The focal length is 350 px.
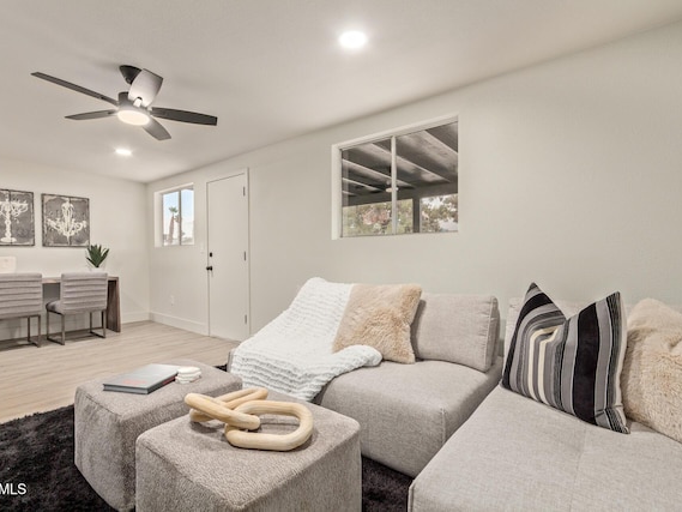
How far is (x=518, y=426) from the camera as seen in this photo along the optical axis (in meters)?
1.28

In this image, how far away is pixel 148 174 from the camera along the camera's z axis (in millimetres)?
4984

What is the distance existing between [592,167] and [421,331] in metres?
1.37

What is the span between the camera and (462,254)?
8.37 ft

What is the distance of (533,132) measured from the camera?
227 centimetres

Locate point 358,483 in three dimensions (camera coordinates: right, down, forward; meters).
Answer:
(0.06, 0.81, 1.26)

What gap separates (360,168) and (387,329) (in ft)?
5.49

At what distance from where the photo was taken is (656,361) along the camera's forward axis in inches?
50.5

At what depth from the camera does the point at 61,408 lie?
225 centimetres

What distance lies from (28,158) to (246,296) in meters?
3.25

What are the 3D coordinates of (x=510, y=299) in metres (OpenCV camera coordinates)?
(1.07, 0.27, 2.29)

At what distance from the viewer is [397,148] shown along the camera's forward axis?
2.98 meters

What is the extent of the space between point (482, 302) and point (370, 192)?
146 centimetres

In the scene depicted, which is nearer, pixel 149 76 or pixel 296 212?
pixel 149 76

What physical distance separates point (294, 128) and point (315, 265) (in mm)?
1308

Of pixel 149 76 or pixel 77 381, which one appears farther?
pixel 77 381

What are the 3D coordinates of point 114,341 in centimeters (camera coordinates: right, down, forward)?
(-280, 105, 421)

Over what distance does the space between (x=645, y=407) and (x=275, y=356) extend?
1681 millimetres

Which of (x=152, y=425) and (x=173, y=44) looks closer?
(x=152, y=425)

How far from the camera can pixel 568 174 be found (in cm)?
216

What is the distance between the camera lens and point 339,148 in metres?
3.27

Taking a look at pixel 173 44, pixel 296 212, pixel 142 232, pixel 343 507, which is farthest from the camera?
pixel 142 232

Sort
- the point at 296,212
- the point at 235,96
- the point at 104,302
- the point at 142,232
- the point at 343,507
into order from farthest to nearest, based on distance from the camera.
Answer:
1. the point at 142,232
2. the point at 104,302
3. the point at 296,212
4. the point at 235,96
5. the point at 343,507
